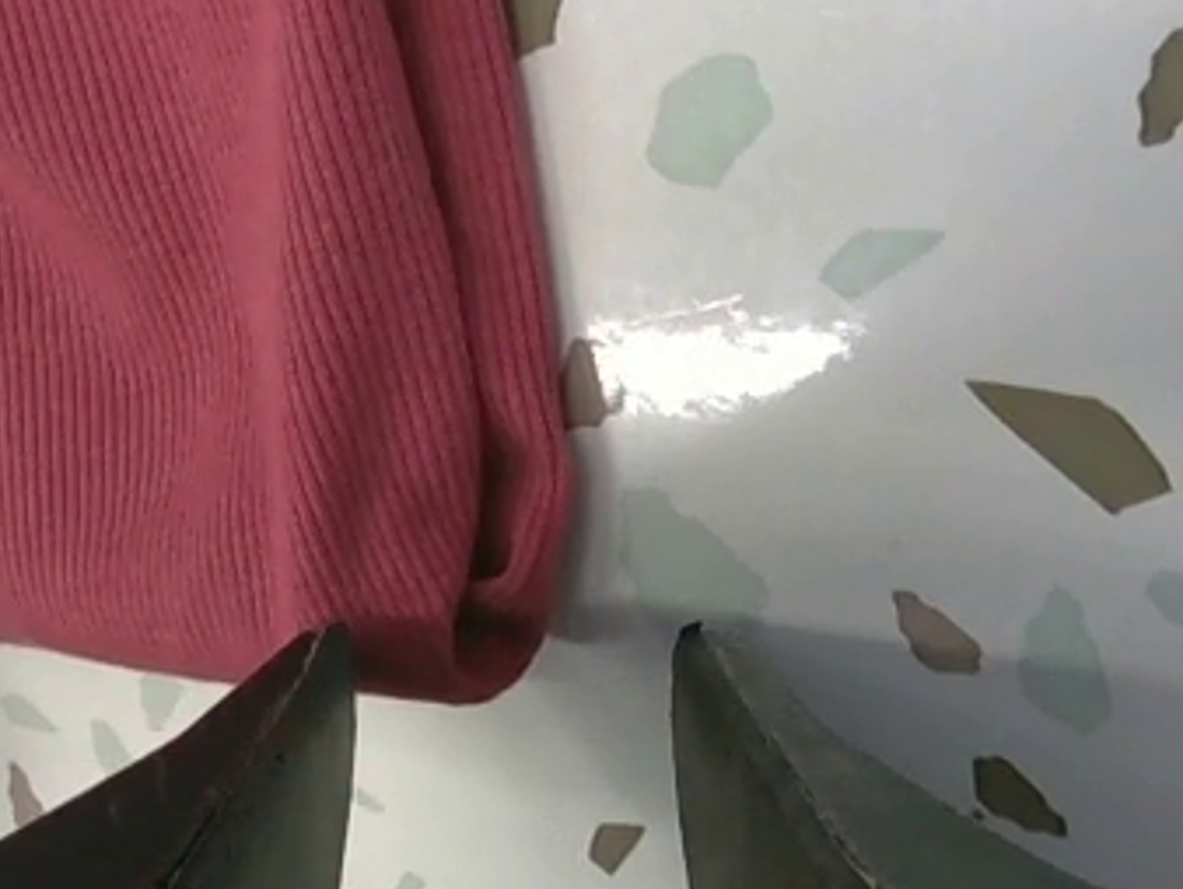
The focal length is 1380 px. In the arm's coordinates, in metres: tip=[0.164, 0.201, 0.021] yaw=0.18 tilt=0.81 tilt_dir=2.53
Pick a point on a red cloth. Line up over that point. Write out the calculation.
Red cloth: pixel (1, 15)
Going straight down, the gripper lands at: (540, 649)
Offset right in the picture ≈ -0.064 m
Offset up in the picture ≈ 0.067 m
Picture right, in the arm's axes = (cos(yaw), sin(yaw)) = (cos(0.18), sin(0.18)) = (0.984, 0.179)
Picture up, in the arm's axes = (-sin(yaw), cos(yaw)) = (-0.179, 0.984)
Move = offset right × picture right + offset up × picture up = -0.064 × (0.984, 0.179) + 0.067 × (-0.179, 0.984) = (-0.075, 0.054) m
Target = tip + move = (0.164, 0.201) + (-0.075, 0.054) = (0.089, 0.255) m
Distance to move = √((-0.075)² + 0.054²) = 0.092 m
Lined up before the move (within 0.02 m)? 0.092 ≥ 0.02, so no
